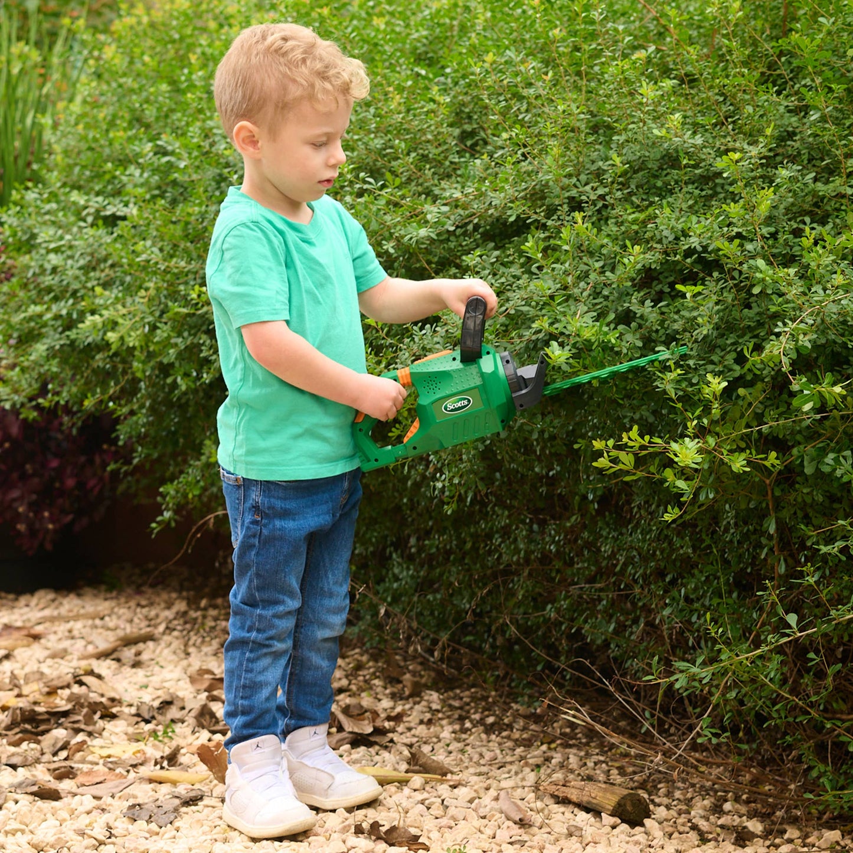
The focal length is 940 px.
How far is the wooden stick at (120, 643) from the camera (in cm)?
348.8
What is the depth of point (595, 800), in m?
2.20
